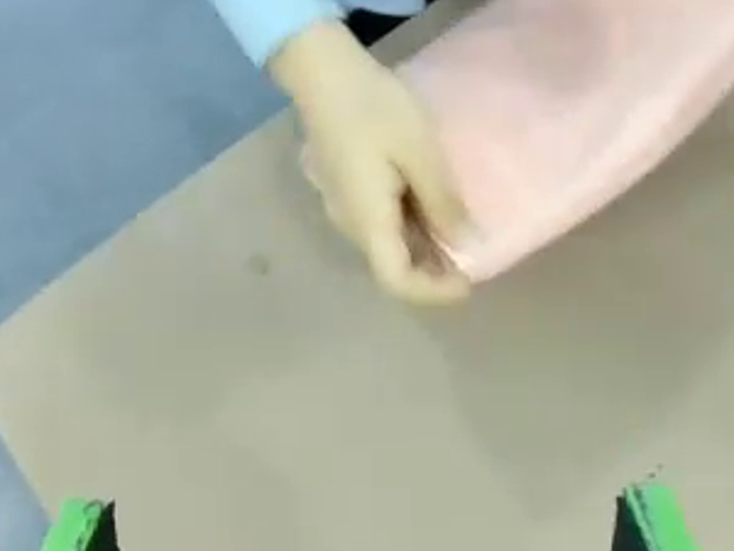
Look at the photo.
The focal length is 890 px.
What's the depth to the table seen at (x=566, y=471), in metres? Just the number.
0.646
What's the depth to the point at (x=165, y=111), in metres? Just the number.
1.758
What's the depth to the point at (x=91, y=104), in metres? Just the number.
1.774
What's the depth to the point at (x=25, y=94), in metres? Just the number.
1.791
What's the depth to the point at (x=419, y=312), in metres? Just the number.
0.691
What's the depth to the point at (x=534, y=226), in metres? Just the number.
0.506
